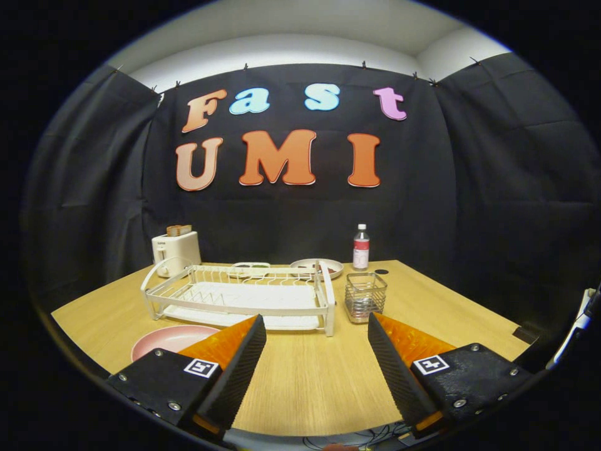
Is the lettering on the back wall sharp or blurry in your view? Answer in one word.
Sharp

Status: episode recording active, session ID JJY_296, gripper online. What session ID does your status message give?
JJY_296

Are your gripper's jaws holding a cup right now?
No, there is nothing held between the jaws.

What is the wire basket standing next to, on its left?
The wire basket is next to the white dish rack.

Is the cream two-slot toaster @ column 175, row 248 at less than 27 centimeters from the camera? Answer yes or no.
no

